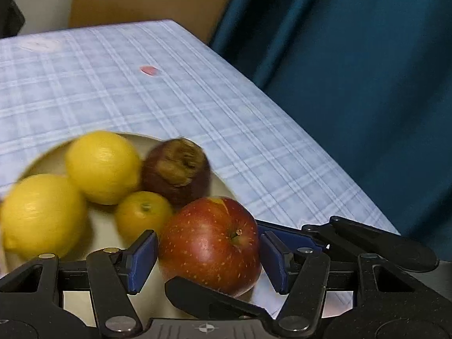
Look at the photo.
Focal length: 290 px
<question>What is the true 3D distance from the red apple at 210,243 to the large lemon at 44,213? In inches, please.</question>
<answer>about 3.6 inches</answer>
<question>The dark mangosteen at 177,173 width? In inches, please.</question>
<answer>about 2.1 inches</answer>
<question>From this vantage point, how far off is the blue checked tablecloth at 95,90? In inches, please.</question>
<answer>about 11.9 inches</answer>
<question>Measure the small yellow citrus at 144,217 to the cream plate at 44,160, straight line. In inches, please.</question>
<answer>about 3.7 inches</answer>
